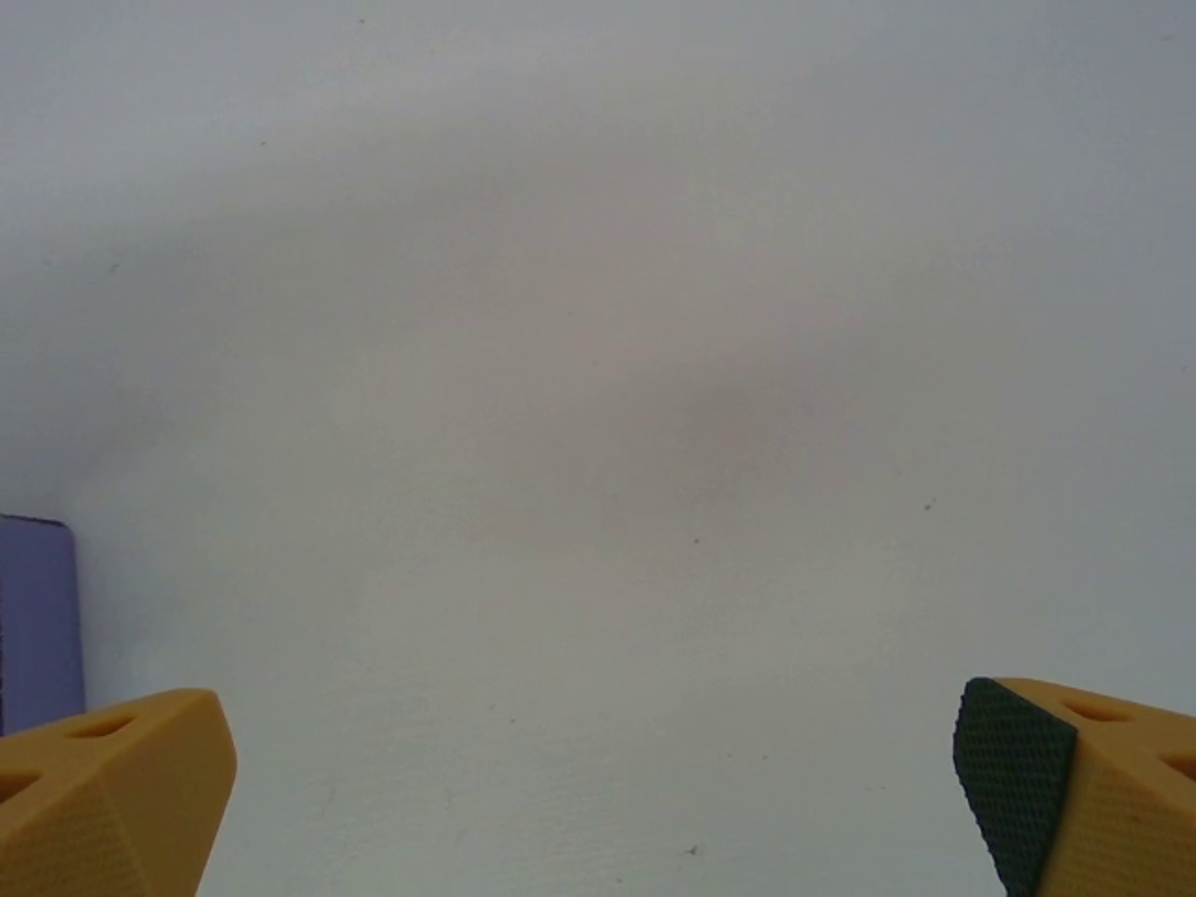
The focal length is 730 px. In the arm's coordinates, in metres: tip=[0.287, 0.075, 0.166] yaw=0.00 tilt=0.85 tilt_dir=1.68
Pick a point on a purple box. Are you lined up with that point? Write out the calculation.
Purple box: at (40, 589)
Spot straight below the gripper: (669, 735)
Error right in the picture ≈ -0.219 m
Error up in the picture ≈ 0.049 m
Picture right, in the arm's axes = (cos(yaw), sin(yaw)) = (cos(0.00), sin(0.00)) = (1.000, 0.000)
Picture up, in the arm's axes = (-sin(yaw), cos(yaw)) = (0.000, 1.000)
Move = error right × picture right + error up × picture up = -0.219 × (1.000, 0.000) + 0.049 × (0.000, 1.000) = (-0.219, 0.049) m
Goal = tip + move = (0.287, 0.075) + (-0.219, 0.049) = (0.068, 0.124) m
Distance to move = √((-0.219)² + 0.049²) = 0.224 m
Lined up (within 0.02 m)? 0.224 ≥ 0.02, so no
